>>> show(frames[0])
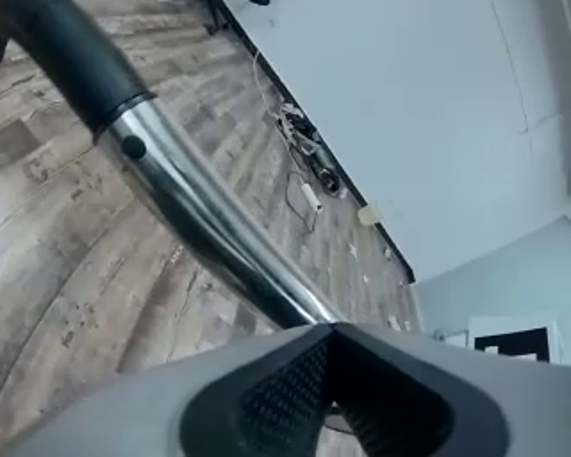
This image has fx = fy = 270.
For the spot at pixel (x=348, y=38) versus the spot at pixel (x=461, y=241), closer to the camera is the spot at pixel (x=348, y=38).
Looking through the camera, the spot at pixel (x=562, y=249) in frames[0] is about two hundred twenty-one centimetres away.
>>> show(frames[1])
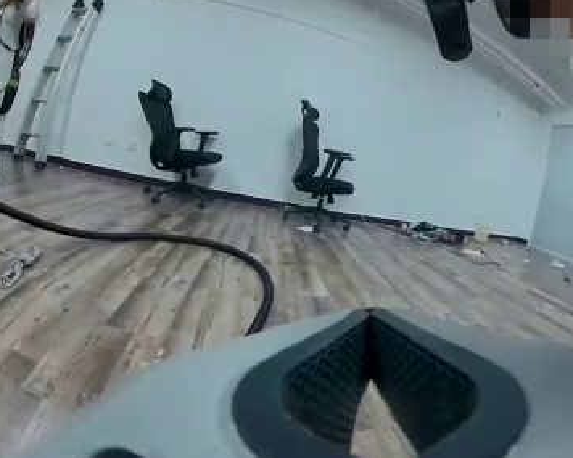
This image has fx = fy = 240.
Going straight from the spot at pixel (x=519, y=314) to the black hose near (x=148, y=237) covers two hundred ten centimetres.
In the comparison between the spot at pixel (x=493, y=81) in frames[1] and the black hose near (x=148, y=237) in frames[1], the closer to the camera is the black hose near (x=148, y=237) in frames[1].
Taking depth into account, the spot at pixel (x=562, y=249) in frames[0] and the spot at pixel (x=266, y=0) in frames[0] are four hundred two centimetres apart.
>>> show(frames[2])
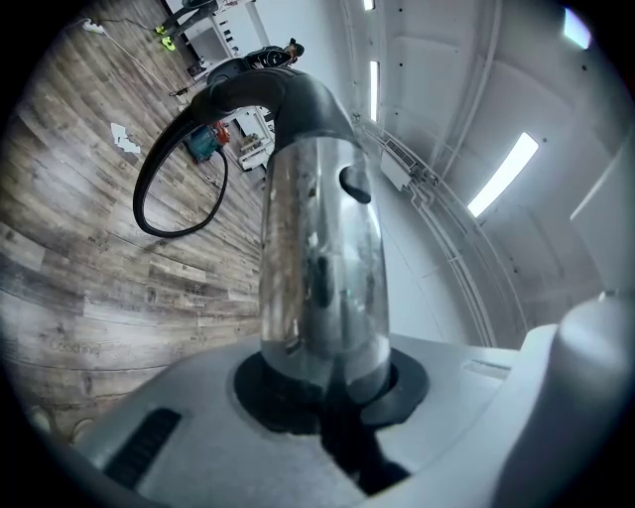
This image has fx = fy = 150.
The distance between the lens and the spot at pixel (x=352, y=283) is six centimetres.
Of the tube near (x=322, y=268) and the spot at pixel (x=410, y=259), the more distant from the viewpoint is the spot at pixel (x=410, y=259).
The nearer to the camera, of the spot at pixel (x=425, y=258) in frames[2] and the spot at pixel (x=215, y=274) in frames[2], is the spot at pixel (x=215, y=274) in frames[2].
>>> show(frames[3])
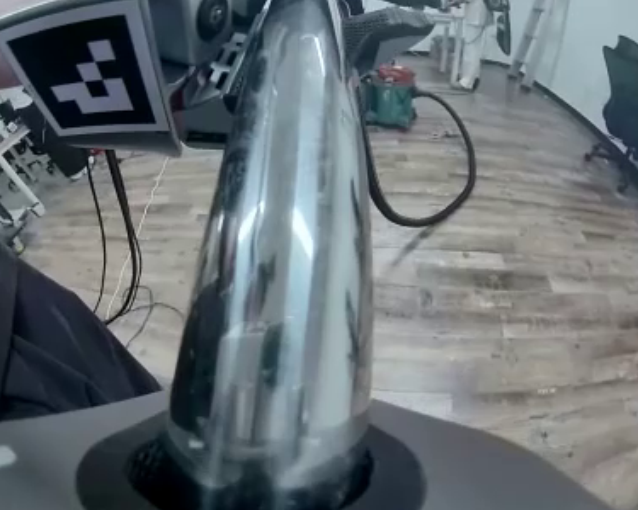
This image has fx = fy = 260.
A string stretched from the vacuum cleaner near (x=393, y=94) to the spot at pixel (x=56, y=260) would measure two hundred fifty-two centimetres.
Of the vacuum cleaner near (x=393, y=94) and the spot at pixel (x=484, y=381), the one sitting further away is the vacuum cleaner near (x=393, y=94).
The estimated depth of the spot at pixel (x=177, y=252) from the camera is one hundred thirteen centimetres.
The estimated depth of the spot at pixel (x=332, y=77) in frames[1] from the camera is two hundred thirty-seven centimetres.
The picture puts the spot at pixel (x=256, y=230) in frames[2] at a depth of two hundred thirteen centimetres.
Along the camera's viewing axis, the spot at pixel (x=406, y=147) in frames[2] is two hundred twenty-three centimetres out.
